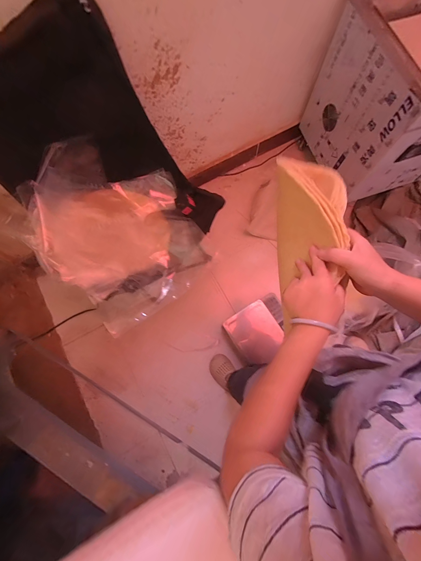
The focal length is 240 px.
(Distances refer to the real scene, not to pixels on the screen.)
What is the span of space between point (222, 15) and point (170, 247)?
757 mm

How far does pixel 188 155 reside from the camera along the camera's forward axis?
1.224 meters

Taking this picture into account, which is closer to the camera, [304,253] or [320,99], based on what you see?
[304,253]

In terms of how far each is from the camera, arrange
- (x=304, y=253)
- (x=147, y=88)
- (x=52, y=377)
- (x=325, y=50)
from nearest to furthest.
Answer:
(x=304, y=253) < (x=147, y=88) < (x=325, y=50) < (x=52, y=377)

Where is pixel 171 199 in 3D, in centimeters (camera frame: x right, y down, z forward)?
(-16.4, -33.8, 101.2)

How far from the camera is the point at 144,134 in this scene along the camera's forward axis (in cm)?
83.7

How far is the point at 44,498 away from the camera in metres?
1.007

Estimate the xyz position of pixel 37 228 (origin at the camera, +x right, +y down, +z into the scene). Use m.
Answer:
(-0.563, -0.170, 0.786)

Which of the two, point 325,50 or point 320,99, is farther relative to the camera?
point 320,99

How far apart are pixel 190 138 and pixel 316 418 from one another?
118.7cm

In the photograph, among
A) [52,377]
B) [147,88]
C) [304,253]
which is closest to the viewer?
[304,253]

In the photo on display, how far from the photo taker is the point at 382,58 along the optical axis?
2.751 ft

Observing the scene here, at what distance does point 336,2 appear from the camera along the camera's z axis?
0.899 metres

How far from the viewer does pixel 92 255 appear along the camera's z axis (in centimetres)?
84.3

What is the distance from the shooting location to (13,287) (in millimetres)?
1405

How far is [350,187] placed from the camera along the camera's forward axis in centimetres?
118.6

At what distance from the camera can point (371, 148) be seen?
998 mm

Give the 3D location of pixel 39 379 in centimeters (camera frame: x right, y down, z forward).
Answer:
(-93.7, 54.4, 132.4)

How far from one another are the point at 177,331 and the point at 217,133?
3.319ft

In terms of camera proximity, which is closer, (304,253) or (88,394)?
(304,253)

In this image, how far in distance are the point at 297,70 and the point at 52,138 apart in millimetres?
1090

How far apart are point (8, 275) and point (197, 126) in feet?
4.139

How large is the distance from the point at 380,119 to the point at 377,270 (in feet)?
3.043
